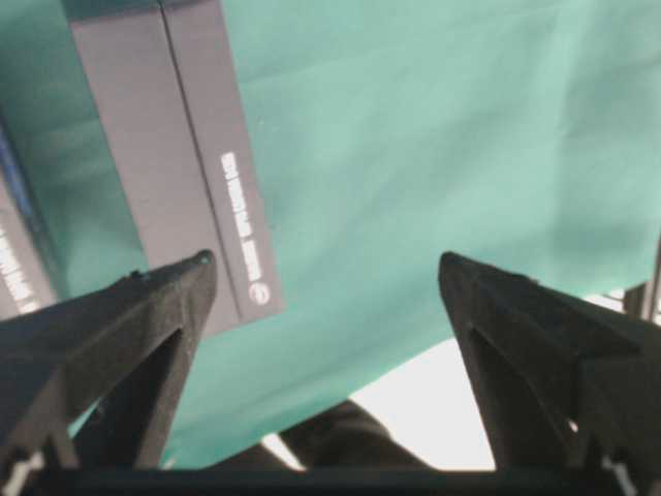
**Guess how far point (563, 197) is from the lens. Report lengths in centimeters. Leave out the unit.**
47.4

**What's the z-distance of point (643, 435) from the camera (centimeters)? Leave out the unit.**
8.7

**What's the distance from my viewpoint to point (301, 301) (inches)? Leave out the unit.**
16.4

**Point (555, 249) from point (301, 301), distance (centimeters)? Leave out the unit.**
20.7

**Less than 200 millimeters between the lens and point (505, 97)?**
No.

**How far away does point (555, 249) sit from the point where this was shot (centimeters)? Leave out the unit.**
49.5

